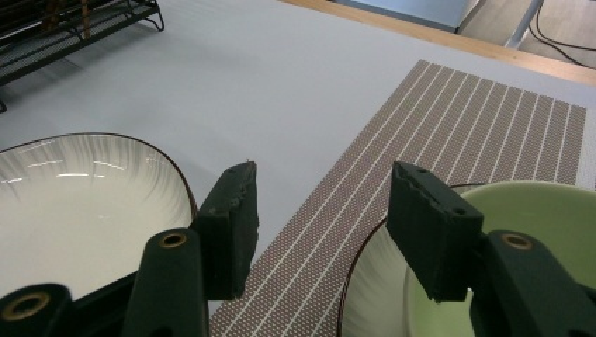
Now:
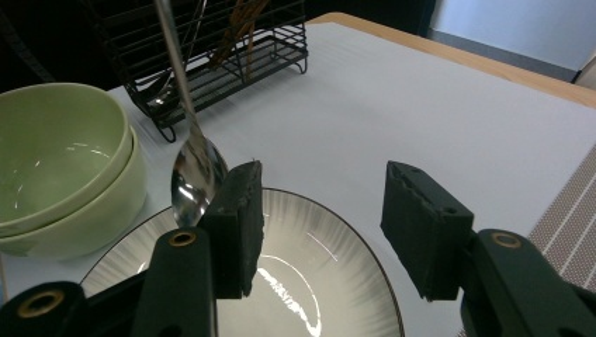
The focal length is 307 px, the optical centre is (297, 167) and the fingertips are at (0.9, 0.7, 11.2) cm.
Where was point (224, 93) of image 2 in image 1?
[58, 52]
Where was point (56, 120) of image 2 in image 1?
out of view
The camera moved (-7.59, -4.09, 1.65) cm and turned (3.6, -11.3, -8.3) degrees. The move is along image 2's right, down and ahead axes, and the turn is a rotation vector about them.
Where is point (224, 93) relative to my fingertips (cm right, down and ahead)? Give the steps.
In image 1: (58, 52)
Lens distortion: small
With the camera's turn undone = (58, 52) rotated by (-3.6, 11.3, 8.3) degrees = (161, 60)
Parallax in x = 161 - 224 = -63 px
Pixels from centre = 161 - 297 = -136 px
Depth = (focal length * move right - pixels from centre * move ahead) / parallax = (307 * (-7.59) - (-136) * 1.65) / (-63) = (-2330.13 - (-224.4)) / (-63) = -2105.73 / (-63) = 33.4 cm
Right of the camera = (x - centre x) * depth / focal length = (224 - 297) * 33.4 / 307 = -7.9 cm
Down from the camera = (y - centre y) * depth / focal length = (93 - 167) * 33.4 / 307 = -8.1 cm
Offset = (right, down, depth) - fingertips = (-7.9, -8.1, 33.4) - (0.9, 0.7, 11.2) = (-8.8, -8.8, 22.2) cm
Would the fingertips close on that exact spot? no
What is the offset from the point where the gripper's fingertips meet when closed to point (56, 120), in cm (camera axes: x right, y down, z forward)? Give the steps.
In image 1: out of view, so can't triangulate
Estimated depth ≈ 24.6 cm
Right of the camera ≈ -19.5 cm
Down from the camera ≈ -3.9 cm
Offset = (right, down, depth) - fingertips = (-19.5, -3.9, 24.6) - (0.9, 0.7, 11.2) = (-20.4, -4.6, 13.4) cm
Would the fingertips close on that exact spot? no
